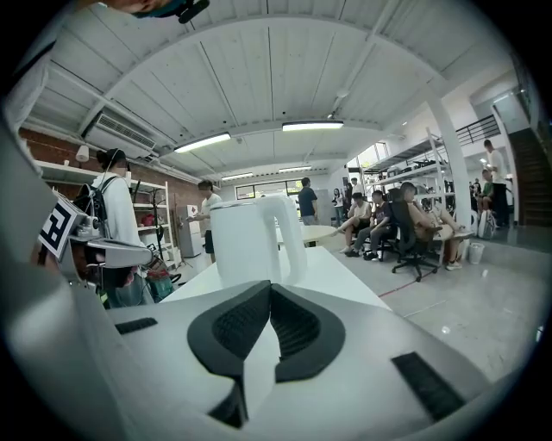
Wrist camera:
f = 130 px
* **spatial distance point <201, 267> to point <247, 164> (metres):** 3.20
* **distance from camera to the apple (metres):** not in view
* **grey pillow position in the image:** not visible
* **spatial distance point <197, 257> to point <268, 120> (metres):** 3.71
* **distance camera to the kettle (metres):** 0.21
